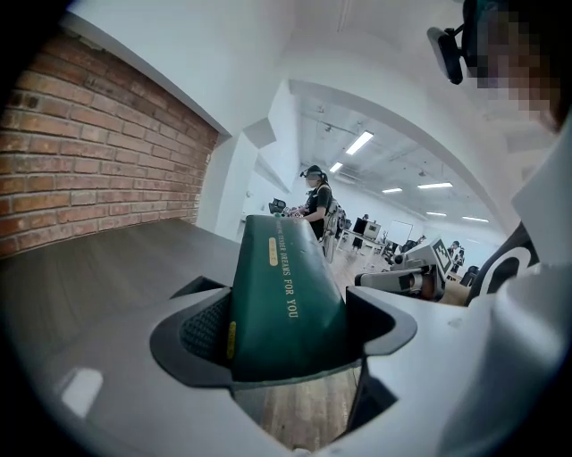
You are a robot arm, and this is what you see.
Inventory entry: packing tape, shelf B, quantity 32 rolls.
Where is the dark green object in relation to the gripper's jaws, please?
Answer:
Between the gripper's jaws.
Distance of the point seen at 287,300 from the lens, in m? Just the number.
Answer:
0.09
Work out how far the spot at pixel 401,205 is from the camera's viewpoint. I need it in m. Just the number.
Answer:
4.20
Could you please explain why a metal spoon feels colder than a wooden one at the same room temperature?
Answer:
Metal conducts heat away from your hand faster than wood does, so it feels colder.
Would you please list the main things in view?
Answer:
In view are a dark green object with gold lettering, a gripper, a brick wall, people, ceiling lights and some equipment in a white room.
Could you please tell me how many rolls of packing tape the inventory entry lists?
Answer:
The entry lists 32 rolls of packing tape.
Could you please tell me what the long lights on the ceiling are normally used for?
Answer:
They are normally used to light up the room.
